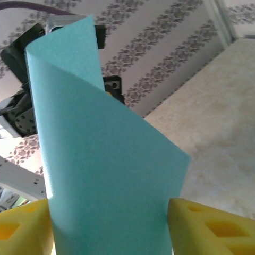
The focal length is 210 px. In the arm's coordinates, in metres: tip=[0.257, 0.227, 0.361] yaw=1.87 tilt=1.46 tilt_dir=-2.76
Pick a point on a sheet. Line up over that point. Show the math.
Sheet: at (101, 170)
Spot straight below the gripper: (113, 208)
Gap right in the picture ≈ 0.013 m, ignoring height (the point only appears left of the landing spot because of the viewpoint)
Gap up in the picture ≈ -0.003 m
Picture right, in the arm's axes = (cos(yaw), sin(yaw)) = (cos(1.87), sin(1.87)) = (-0.295, 0.956)
Picture up, in the arm's axes = (-sin(yaw), cos(yaw)) = (-0.956, -0.295)
Move = gap right × picture right + gap up × picture up = 0.013 × (-0.295, 0.956) + (-0.003) × (-0.956, -0.295) = (-0.001, 0.013) m
Target = tip + move = (0.257, 0.227) + (-0.001, 0.013) = (0.256, 0.240) m
Length of the move = √((-0.001)² + 0.013²) = 0.013 m
Already lined up (within 0.02 m)? 0.013 < 0.02, so yes
